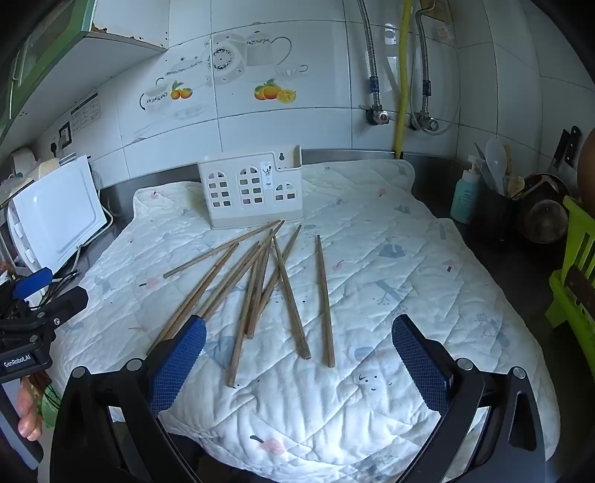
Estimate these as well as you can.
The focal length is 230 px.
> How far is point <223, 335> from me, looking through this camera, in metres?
0.234
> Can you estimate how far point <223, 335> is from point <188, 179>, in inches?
18.5
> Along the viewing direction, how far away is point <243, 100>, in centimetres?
45.3
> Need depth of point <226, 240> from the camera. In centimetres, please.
40.4
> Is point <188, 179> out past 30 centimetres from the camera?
yes
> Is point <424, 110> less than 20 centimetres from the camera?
no
